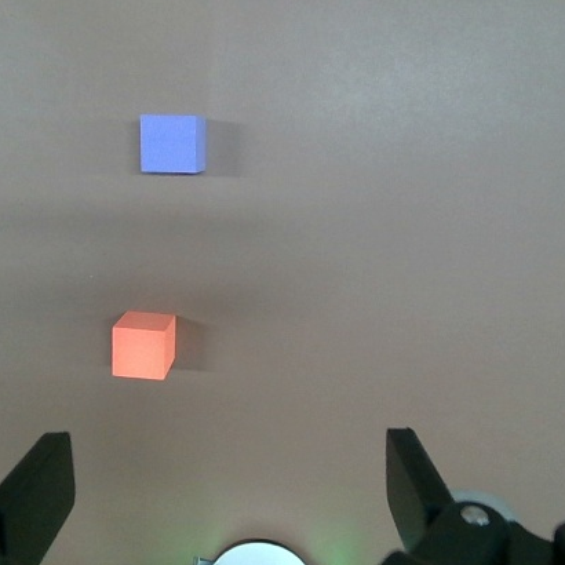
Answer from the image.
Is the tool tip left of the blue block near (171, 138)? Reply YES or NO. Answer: NO
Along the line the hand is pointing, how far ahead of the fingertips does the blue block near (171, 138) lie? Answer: I'd say 16.2 inches.
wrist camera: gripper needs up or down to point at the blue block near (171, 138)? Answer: Shift up.
